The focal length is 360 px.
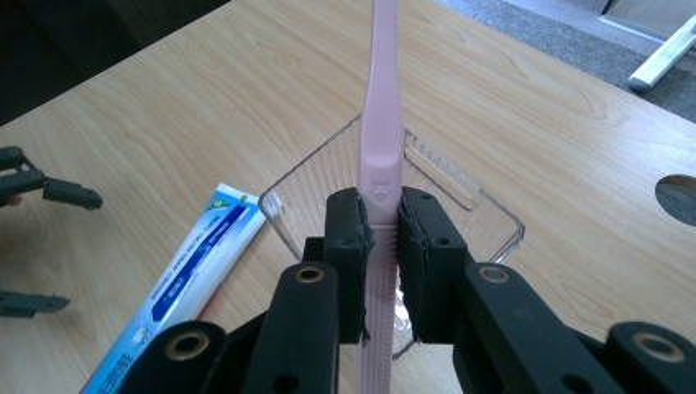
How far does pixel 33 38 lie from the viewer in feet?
3.368

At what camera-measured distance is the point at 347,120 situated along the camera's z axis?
1.182ft

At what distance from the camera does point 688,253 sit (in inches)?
10.50

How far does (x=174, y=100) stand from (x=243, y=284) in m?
0.236

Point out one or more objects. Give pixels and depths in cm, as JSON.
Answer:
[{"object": "toothbrush", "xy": [381, 99], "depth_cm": 9.7}]

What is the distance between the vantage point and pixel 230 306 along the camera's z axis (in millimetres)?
274

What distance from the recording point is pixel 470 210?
195mm

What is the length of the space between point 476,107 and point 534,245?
0.149 metres

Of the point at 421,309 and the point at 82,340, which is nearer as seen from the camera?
the point at 421,309

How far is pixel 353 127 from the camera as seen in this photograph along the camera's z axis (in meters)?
0.209

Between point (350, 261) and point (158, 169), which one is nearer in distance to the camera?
point (350, 261)

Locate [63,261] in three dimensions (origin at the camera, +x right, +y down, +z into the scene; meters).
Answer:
(-0.245, 0.055, 0.306)

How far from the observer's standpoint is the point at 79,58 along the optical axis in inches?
44.33

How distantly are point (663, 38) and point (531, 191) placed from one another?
4.636ft

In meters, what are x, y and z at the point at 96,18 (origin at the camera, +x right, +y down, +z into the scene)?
(-0.769, -0.550, 1.085)

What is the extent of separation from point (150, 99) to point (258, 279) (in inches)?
10.23

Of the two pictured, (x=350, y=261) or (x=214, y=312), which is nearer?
(x=350, y=261)

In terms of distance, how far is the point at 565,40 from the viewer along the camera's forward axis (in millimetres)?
1272
